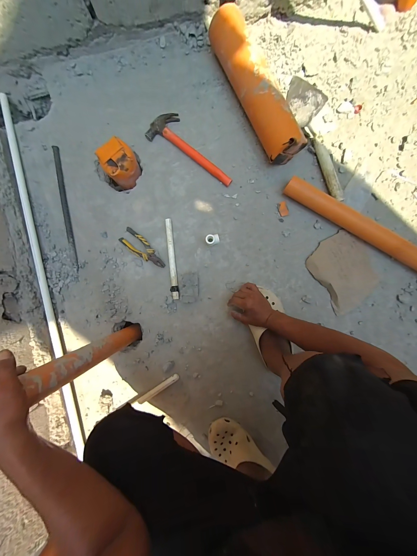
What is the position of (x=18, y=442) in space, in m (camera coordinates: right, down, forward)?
(-0.271, 0.235, 0.288)

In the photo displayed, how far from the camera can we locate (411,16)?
0.628 meters

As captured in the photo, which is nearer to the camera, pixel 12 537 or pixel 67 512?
pixel 67 512

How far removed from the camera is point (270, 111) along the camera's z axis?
0.565m

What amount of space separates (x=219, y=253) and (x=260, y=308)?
22.8cm

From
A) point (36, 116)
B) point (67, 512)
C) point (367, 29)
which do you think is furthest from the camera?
point (36, 116)

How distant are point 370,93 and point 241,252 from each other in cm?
62.9

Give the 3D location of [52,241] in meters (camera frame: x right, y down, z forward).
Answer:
(-0.538, -0.126, 0.696)

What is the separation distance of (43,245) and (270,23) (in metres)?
1.034

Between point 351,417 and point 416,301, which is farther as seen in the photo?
point 416,301

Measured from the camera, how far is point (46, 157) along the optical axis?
2.259ft

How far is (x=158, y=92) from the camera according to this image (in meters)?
0.676

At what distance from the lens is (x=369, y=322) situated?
25.19 inches

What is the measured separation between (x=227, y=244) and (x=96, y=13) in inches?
29.98

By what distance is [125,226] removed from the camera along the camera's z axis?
0.687m

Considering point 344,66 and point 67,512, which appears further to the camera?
point 344,66

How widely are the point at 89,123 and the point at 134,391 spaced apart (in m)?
0.930

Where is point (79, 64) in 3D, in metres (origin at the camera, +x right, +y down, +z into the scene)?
(-0.429, -0.709, 0.673)

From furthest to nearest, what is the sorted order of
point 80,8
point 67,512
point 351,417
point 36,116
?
point 36,116
point 80,8
point 67,512
point 351,417

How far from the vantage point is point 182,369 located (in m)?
0.677

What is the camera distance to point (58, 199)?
69.6 centimetres

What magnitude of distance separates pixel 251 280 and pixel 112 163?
0.577 meters

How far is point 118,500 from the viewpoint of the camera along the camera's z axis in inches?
13.30
